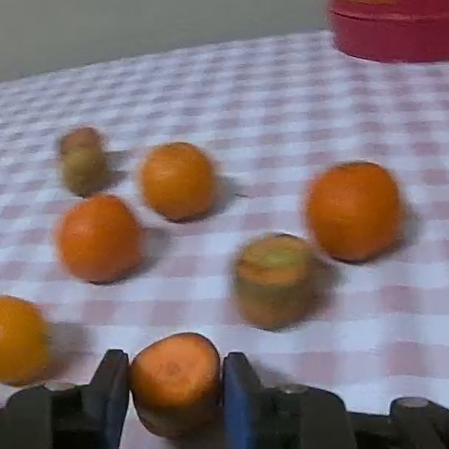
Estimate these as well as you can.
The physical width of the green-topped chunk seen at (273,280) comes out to 1.1 inches.
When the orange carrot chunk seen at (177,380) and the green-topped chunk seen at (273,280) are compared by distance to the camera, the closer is the orange carrot chunk.
